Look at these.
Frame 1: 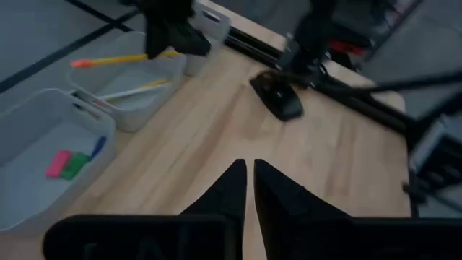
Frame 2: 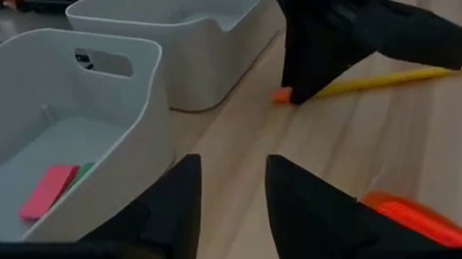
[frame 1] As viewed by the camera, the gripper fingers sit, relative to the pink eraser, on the right.
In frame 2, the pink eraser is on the left.
